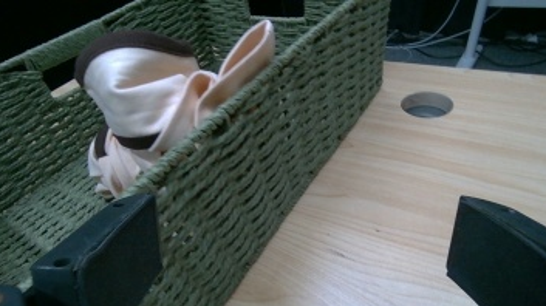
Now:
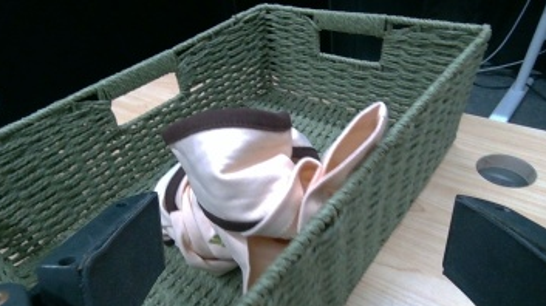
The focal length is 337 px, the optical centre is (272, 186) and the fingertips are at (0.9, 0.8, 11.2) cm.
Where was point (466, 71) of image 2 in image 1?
[372, 9]
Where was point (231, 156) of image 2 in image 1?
[126, 73]
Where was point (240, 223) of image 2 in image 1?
[144, 137]
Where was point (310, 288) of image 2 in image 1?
[218, 193]
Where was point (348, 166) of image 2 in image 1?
[237, 74]
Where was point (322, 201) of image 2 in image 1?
[215, 108]
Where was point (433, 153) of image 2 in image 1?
[354, 90]
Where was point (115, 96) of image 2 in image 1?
[44, 67]
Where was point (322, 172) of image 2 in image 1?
[215, 84]
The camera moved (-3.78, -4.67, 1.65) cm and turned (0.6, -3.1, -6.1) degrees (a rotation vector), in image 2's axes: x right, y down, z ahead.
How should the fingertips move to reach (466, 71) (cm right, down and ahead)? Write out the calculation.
Same point in image 1: (372, 9)
Lens distortion: small
With the camera's turn undone = (372, 9) rotated by (-0.6, 3.1, 6.1) degrees = (410, 23)
Shift in x = 410 - 466 = -56 px
Pixels from centre = 410 - 272 = 138 px
Depth = (focal length * move right - pixels from centre * move ahead) / shift = (337 * (-3.78) - 138 * 1.65) / (-56) = (-1273.86 - 227.7) / (-56) = -1501.56 / (-56) = 26.8 cm
Right of the camera: about 15.6 cm
Down from the camera: about -9.2 cm
Offset = (right, down, depth) - fingertips = (15.6, -9.2, 26.8) - (0.9, 0.8, 11.2) = (14.7, -10.0, 15.6) cm
Would the fingertips close on that exact spot? no
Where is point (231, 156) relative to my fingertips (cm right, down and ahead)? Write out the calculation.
Same point in image 1: (126, 73)
Lens distortion: small
With the camera's turn undone = (126, 73) rotated by (-0.6, 3.1, 6.1) degrees = (160, 66)
Shift in y = 66 - 156 = -90 px
Pixels from centre = 66 - 186 = -120 px
Depth = (focal length * move down - pixels from centre * move ahead) / shift = (337 * (-4.67) - (-120) * 1.65) / (-90) = (-1573.79 - (-198)) / (-90) = -1375.79 / (-90) = 15.3 cm
Right of the camera = (x - centre x) * depth / focal length = (231 - 272) * 15.3 / 337 = -1.9 cm
Down from the camera = (y - centre y) * depth / focal length = (156 - 186) * 15.3 / 337 = -1.4 cm
Offset = (right, down, depth) - fingertips = (-1.9, -1.4, 15.3) - (0.9, 0.8, 11.2) = (-2.8, -2.2, 4.1) cm
Would the fingertips close on that exact spot? no
